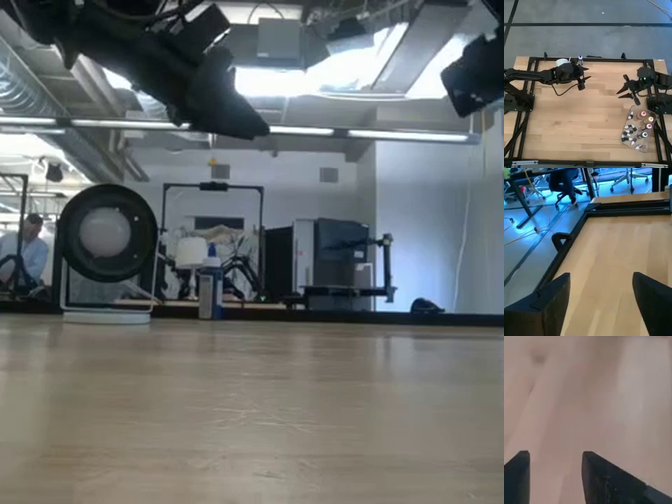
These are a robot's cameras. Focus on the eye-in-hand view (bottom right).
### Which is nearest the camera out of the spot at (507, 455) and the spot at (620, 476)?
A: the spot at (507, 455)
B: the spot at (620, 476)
B

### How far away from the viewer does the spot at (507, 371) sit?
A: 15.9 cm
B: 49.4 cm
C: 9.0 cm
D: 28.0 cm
B

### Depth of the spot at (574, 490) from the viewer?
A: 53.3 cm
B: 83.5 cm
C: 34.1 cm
C

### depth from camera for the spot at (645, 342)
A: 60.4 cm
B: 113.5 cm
A

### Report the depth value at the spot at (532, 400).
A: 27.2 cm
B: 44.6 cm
B

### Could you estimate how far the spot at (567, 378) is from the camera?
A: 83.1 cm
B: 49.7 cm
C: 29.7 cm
B

